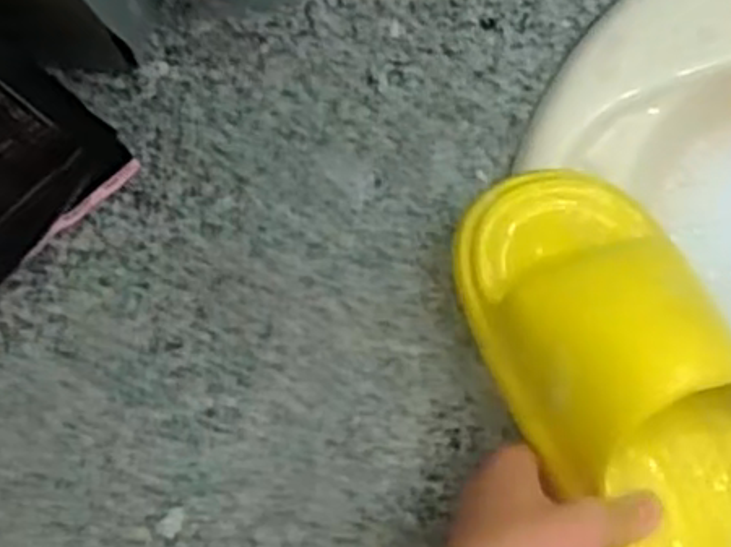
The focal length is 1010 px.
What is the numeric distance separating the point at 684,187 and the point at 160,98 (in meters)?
0.298

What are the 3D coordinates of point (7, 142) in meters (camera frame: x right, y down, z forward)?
(-0.166, -0.062, 0.490)

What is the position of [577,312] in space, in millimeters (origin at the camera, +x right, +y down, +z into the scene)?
(91, 17, 425)

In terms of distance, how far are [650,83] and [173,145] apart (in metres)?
0.256

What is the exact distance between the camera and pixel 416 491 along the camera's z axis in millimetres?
507

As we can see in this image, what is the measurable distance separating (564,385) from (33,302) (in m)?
0.284

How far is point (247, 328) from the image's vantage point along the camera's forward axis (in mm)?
531

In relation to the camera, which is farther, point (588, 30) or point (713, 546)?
point (588, 30)

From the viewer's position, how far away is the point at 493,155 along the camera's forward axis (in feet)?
1.752

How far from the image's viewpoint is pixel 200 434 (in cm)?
52.4

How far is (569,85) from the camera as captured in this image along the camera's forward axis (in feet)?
1.743

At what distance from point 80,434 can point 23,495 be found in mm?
40

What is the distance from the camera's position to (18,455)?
20.93 inches

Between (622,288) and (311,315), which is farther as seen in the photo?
(311,315)

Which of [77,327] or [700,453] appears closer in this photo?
[700,453]

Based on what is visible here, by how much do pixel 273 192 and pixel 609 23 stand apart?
0.673 ft

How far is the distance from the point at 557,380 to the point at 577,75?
0.188 meters

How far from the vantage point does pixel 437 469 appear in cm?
50.9

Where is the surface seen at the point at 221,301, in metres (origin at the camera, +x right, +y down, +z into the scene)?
(-0.074, 0.014, 0.536)

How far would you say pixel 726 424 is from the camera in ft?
1.520

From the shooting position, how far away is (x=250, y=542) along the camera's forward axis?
1.677ft
